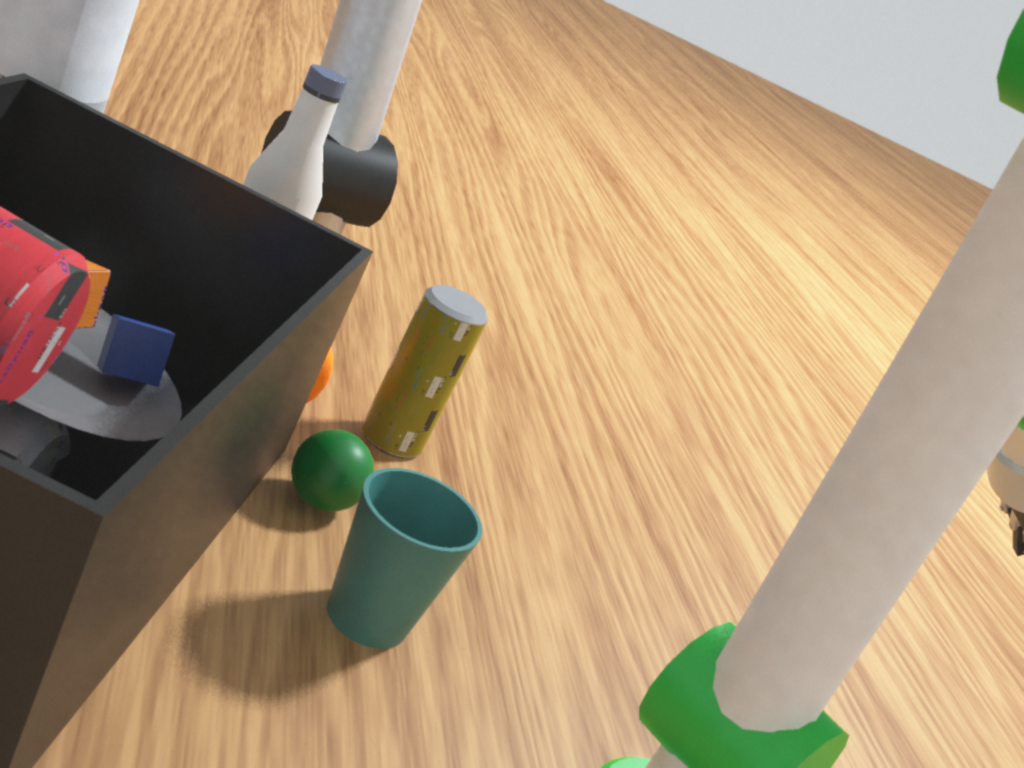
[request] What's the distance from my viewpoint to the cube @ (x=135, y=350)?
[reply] about 66.6 centimetres
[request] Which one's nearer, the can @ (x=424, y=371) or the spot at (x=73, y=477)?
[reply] the spot at (x=73, y=477)
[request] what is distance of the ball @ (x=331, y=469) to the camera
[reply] about 76.2 centimetres
